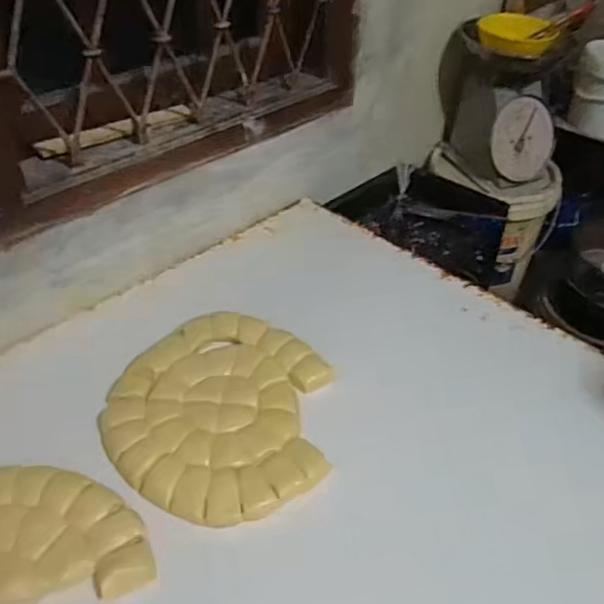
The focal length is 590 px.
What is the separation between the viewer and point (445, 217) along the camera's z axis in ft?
4.202

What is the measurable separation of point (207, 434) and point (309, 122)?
645 millimetres

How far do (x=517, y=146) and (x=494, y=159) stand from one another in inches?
2.40

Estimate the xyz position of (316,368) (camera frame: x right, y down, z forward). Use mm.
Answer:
(20, 91, 803)

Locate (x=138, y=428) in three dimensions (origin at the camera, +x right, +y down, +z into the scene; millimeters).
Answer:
(-197, 153, 712)

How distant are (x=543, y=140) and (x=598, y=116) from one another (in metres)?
0.222

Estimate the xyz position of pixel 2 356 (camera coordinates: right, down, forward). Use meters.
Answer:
(-0.429, 0.079, 0.849)

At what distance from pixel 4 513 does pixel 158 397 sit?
0.209 meters

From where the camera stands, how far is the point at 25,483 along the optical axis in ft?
2.147

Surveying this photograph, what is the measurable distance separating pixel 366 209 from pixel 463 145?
28.7 cm

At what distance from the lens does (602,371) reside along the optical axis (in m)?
0.836

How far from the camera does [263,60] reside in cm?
97.3

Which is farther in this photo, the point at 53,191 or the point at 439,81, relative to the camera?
the point at 439,81

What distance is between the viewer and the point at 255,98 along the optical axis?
0.996m

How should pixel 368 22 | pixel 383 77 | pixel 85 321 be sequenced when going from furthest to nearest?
pixel 383 77, pixel 368 22, pixel 85 321

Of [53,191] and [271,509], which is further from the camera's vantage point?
[53,191]

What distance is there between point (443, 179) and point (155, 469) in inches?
39.86

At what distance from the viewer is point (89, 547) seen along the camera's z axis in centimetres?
61.0

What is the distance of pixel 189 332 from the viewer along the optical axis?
85.3 centimetres

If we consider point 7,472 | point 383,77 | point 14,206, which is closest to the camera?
point 7,472

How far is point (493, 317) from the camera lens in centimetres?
91.0

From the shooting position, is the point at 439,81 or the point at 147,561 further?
the point at 439,81

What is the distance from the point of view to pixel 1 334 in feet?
2.743
